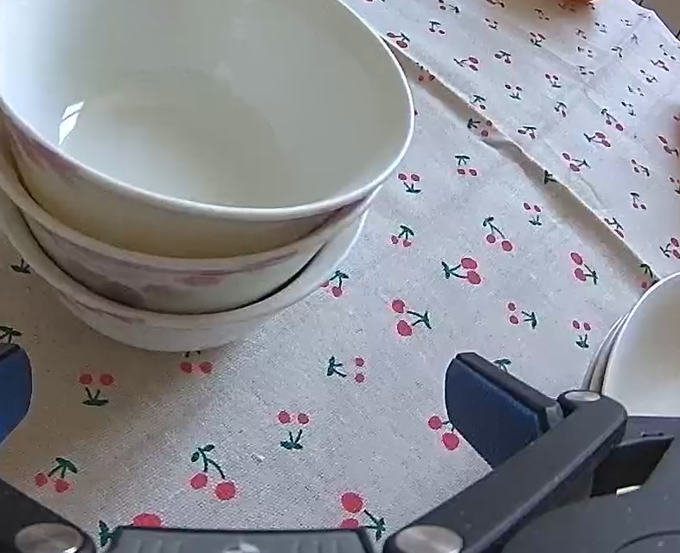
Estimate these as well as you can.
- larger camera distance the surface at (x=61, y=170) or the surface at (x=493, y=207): surface at (x=493, y=207)
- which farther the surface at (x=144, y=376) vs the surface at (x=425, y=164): surface at (x=425, y=164)
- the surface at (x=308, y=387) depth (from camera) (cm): 20.7
